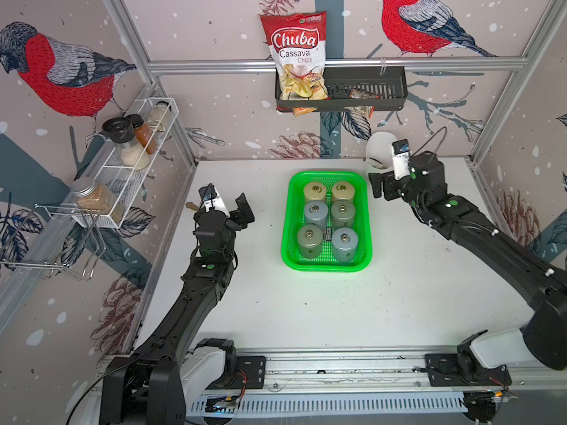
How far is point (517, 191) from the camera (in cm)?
102.0
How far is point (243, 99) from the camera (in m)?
1.082
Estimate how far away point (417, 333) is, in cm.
82.1
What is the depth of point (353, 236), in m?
0.896
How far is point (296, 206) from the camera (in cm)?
106.5
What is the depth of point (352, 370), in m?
0.756
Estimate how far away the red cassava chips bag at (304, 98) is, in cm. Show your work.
Endpoints: (281, 99), (328, 98)
Actual size ≈ 14.1 cm
Size in the image = √((328 − 281)² + (99 − 98)²) = 47 px
Focal length ≈ 300 px
Distance from the camera = focal length × actual size / size in the image = 300 × 14.1 / 47 = 90.0 cm
